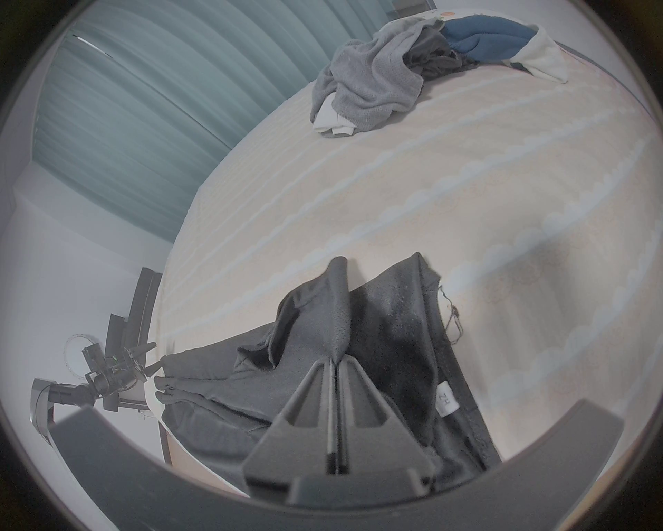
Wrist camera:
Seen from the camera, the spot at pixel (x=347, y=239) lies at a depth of 171 millimetres.
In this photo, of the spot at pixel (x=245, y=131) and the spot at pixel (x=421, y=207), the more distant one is the spot at pixel (x=245, y=131).
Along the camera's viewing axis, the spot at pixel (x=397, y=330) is 107 millimetres out.
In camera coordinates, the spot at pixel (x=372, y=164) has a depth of 191 millimetres.
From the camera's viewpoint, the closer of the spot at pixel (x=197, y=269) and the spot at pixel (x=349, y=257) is the spot at pixel (x=349, y=257).
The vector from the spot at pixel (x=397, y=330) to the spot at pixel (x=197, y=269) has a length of 489 millimetres.
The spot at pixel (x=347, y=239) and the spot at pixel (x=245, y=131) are 1533 millimetres apart.
